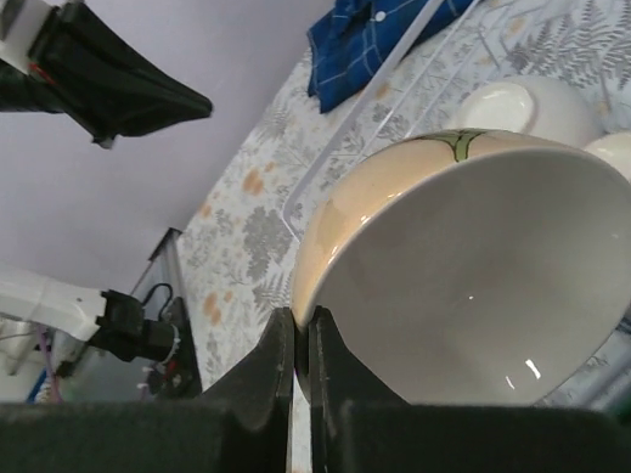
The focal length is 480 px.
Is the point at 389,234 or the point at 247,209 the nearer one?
the point at 389,234

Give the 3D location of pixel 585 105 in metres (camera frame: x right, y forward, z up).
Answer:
(0.185, 0.331, 0.090)

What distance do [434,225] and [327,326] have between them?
0.073 metres

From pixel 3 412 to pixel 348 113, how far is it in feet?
2.165

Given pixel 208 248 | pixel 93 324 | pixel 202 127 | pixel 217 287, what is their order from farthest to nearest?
pixel 202 127 → pixel 208 248 → pixel 217 287 → pixel 93 324

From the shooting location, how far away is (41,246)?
946 mm

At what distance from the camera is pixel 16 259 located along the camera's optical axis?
0.942 metres

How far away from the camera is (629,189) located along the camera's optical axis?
0.136m

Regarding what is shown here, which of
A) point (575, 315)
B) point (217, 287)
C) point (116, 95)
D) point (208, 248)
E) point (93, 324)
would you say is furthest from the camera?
point (208, 248)

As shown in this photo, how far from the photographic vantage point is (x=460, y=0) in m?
0.544

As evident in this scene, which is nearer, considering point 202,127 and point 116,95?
point 116,95

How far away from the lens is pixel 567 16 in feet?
1.467

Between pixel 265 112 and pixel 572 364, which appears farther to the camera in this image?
pixel 265 112

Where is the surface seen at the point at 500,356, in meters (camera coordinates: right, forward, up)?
(0.072, 0.185, -0.047)

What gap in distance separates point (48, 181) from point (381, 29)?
0.659m

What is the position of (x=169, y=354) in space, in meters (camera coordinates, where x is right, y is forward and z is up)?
(-0.234, 0.755, -0.189)

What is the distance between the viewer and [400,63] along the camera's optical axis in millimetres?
618

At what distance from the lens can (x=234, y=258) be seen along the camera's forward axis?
757mm

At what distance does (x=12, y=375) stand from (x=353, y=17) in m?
1.577

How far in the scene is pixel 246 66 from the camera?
2.894 feet

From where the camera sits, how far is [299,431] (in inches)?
2.79

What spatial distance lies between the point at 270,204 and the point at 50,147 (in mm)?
437

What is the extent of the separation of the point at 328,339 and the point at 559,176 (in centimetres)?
9.0
